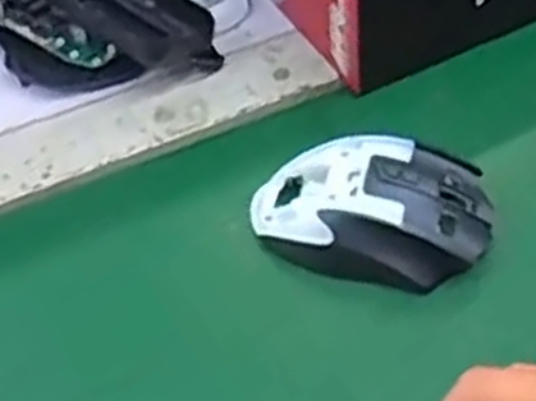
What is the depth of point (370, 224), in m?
0.456
